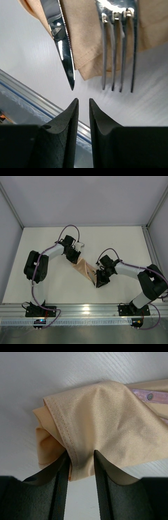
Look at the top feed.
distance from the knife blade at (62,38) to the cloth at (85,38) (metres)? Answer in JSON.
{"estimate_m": 0.017}
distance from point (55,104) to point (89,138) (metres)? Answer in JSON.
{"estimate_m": 0.103}
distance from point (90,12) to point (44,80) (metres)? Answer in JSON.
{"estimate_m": 0.149}
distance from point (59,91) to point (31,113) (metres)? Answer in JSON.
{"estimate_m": 0.221}
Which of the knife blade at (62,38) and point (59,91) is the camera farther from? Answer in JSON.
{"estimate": "point (59,91)"}
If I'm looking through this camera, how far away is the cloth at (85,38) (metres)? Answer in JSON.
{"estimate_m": 0.094}
